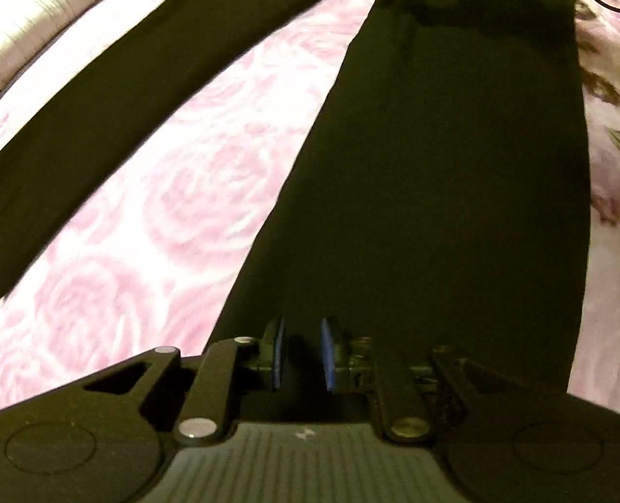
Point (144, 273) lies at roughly 23.0 centimetres from the camera.
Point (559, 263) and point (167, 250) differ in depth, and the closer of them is point (559, 263).
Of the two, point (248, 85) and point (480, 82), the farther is point (248, 85).
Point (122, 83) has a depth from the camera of 31.0 centimetres.
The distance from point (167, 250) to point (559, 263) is 25.3 centimetres.
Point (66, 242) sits 25.8 centimetres from the camera.
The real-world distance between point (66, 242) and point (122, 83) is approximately 17.4 centimetres.
